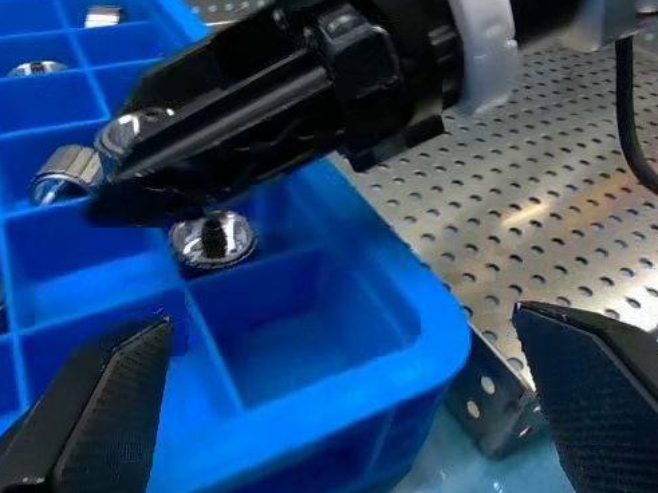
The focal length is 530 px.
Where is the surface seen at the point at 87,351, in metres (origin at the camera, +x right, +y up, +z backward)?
(-0.037, -0.016, -0.078)

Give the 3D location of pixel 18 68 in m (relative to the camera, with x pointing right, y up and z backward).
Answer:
(-0.152, 0.087, -0.246)

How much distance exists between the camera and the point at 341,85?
0.123 metres

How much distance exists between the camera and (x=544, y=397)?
3.84 inches

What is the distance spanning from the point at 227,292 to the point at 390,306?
0.058m

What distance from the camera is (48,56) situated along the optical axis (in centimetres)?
25.6

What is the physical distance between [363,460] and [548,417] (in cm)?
7.4

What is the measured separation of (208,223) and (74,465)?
0.151 metres

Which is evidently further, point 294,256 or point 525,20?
point 294,256

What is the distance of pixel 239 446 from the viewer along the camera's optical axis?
111 millimetres

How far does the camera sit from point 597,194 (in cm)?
32.8

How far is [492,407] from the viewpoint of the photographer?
0.592 ft

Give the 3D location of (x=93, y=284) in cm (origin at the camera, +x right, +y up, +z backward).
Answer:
(-9.6, -1.6, -20.7)

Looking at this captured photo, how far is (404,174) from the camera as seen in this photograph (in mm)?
313

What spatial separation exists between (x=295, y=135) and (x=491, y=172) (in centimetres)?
22.7

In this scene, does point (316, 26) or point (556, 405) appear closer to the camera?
point (556, 405)

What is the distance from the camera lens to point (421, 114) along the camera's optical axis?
0.443 feet

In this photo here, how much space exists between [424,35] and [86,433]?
107 millimetres

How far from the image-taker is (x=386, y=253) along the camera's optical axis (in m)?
0.162

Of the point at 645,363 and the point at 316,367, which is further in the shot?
the point at 316,367

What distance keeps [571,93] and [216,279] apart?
37.2 centimetres

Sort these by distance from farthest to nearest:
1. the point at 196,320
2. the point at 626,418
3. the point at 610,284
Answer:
the point at 610,284 → the point at 196,320 → the point at 626,418

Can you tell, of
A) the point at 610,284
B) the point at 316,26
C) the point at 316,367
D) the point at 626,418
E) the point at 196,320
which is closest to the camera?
the point at 626,418
